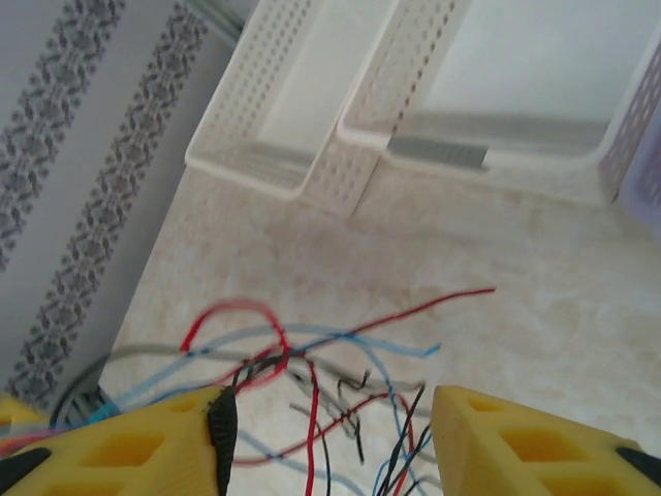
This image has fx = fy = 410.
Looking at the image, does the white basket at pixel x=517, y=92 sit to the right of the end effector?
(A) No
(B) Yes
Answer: B
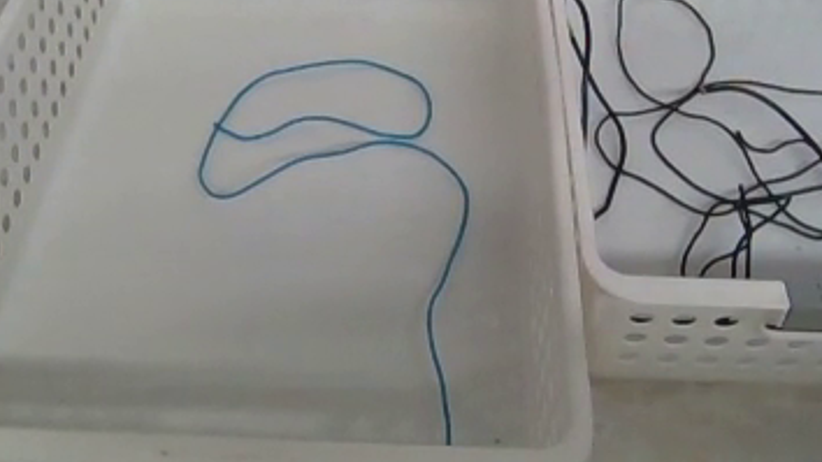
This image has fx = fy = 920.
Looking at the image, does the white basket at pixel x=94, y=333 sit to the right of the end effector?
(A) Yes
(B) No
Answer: B
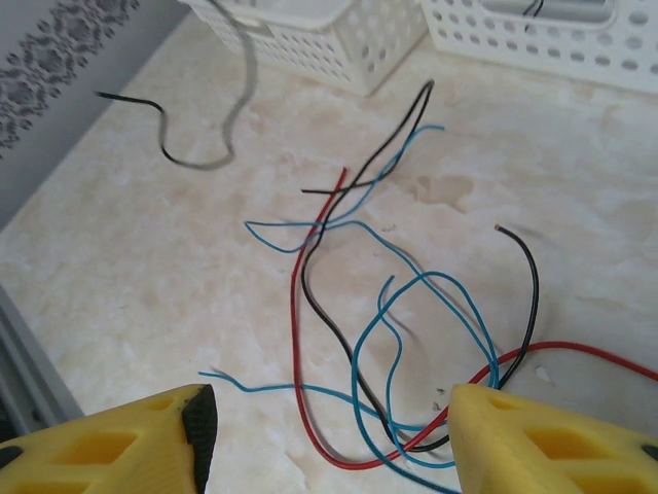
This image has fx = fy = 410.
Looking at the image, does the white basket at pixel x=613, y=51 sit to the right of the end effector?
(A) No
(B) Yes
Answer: B
